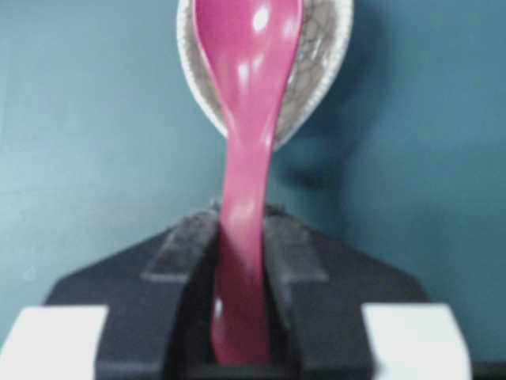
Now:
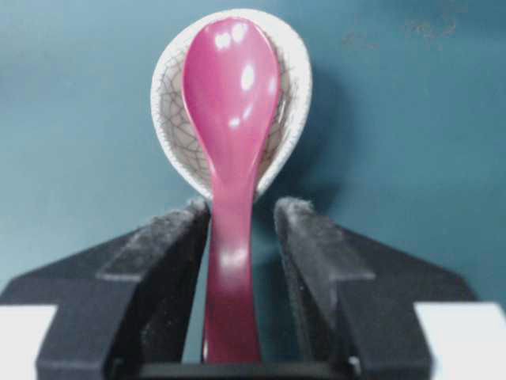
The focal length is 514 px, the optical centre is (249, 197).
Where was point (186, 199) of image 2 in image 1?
[206, 130]
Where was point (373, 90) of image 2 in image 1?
[417, 31]
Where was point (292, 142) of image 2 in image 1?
[322, 91]
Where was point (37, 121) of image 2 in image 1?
[56, 21]
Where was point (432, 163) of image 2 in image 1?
[465, 123]
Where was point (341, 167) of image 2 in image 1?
[369, 115]
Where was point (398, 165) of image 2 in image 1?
[428, 121]
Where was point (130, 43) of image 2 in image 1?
out of view
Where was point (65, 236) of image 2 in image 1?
[82, 152]
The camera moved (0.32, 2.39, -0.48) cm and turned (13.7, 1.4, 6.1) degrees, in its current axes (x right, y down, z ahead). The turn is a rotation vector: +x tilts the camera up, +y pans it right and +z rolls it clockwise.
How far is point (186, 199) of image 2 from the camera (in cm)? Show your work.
Match in image 1: (206, 130)
Lens distortion: small
Corrected for the turn = (206, 130) rotated by (-13.7, -1.4, -6.1) degrees = (193, 259)
Disparity in y = 259 - 199 = 60 px
Pixels from centre = 259 - 197 = 62 px
Depth = (focal length * move down - pixels from centre * move ahead) / disparity = (514 * 2.39 - 62 * (-0.48)) / 60 = (1228.46 - (-29.76)) / 60 = 1258.22 / 60 = 21.0 cm
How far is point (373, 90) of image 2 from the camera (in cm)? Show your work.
Match in image 1: (417, 31)
Lens distortion: small
Corrected for the turn = (417, 31) rotated by (-13.7, -1.4, -6.1) degrees = (384, 145)
Disparity in y = 145 - 90 = 55 px
Pixels from centre = 145 - 197 = -52 px
Depth = (focal length * move down - pixels from centre * move ahead) / disparity = (514 * 2.39 - (-52) * (-0.48)) / 55 = (1228.46 - 24.96) / 55 = 1203.5 / 55 = 21.9 cm
